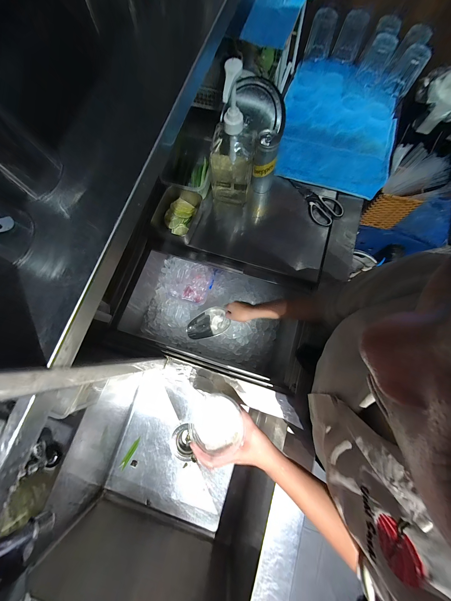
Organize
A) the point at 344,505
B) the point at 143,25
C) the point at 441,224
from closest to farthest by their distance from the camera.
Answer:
the point at 344,505 → the point at 143,25 → the point at 441,224

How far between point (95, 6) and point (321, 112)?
25.14 inches

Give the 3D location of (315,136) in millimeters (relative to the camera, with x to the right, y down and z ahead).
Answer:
(278, -507, 665)

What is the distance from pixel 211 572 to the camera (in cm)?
57.7

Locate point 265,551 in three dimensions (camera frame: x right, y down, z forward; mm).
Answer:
(79, 501, 428)

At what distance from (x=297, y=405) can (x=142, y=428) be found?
0.58 m

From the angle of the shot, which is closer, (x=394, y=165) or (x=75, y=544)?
(x=75, y=544)

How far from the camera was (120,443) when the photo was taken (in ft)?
2.48

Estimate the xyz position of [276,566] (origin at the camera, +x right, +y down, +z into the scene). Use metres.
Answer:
(0.099, 0.520, 0.420)

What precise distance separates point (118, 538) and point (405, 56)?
1.54 meters

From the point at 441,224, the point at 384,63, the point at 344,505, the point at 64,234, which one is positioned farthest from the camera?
the point at 441,224

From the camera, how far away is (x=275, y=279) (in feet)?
1.93

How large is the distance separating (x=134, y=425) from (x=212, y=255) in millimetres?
664

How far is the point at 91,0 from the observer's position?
1.071 ft

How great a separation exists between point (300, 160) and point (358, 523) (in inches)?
31.06

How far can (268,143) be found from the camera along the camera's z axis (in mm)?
509

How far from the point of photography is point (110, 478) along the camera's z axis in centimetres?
72.6

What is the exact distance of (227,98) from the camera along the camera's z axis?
373 mm

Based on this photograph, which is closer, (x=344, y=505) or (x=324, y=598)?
(x=344, y=505)

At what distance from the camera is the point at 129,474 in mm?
727

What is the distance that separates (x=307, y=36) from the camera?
0.65m

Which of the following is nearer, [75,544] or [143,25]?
[143,25]

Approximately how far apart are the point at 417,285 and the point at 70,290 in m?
0.33
